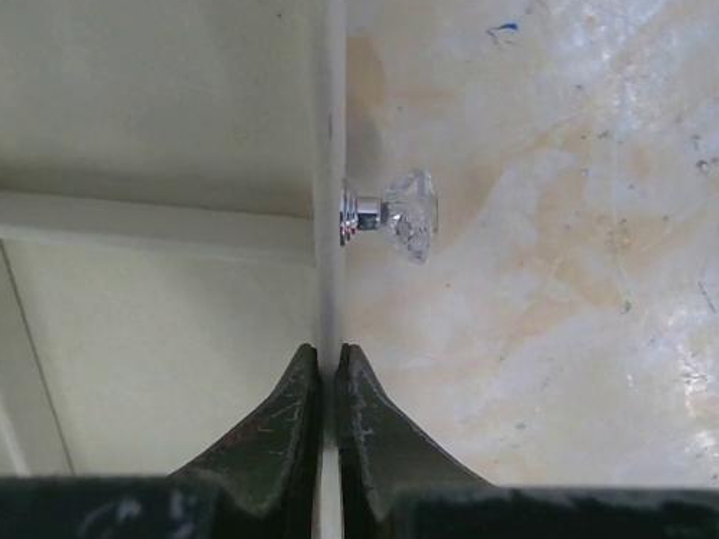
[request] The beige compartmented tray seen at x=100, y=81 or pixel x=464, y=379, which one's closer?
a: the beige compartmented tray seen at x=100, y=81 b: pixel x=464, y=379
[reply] a: the beige compartmented tray seen at x=100, y=81
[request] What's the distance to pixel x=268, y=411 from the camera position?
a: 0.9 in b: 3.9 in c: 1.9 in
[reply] b: 3.9 in
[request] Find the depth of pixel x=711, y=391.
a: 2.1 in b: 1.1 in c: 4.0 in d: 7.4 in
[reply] d: 7.4 in
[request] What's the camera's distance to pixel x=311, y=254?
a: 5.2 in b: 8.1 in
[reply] a: 5.2 in
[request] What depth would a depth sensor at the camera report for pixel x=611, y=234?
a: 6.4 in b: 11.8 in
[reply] a: 6.4 in
